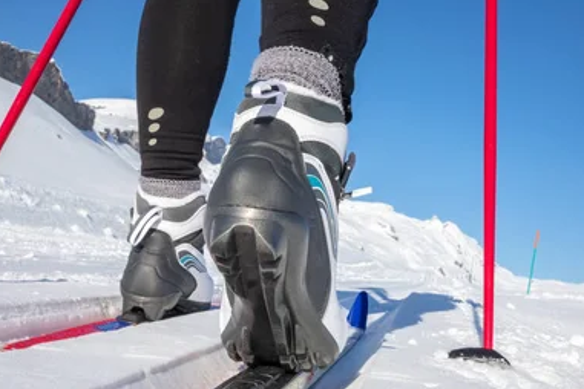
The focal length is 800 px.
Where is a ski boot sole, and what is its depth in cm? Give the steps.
Location: (269, 290)
Edge pixels: (242, 209), (295, 371)
Span in the image = √((295 - 242)² + (371 - 209)²) = 170 px
True span ≈ 14.9 cm
Distance = focal length · true span / span in the image = 800 · 14.9 / 170 = 70.1 cm
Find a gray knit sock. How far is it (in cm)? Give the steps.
Location: (299, 69)
Edge pixels: (258, 57), (339, 81)
Span in the image = √((339 - 258)² + (81 - 57)²) = 84 px
True span ≈ 8.1 cm
Distance = focal length · true span / span in the image = 800 · 8.1 / 84 = 77.1 cm
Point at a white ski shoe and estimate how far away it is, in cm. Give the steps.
Location: (166, 256)
Edge pixels: (158, 319), (172, 198)
Span in the image = √((172 - 158)² + (319 - 198)²) = 122 px
True span ≈ 15.6 cm
Distance = focal length · true span / span in the image = 800 · 15.6 / 122 = 102.3 cm
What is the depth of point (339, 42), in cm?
77.8
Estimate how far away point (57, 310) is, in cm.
102.7
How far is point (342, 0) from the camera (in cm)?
77.3
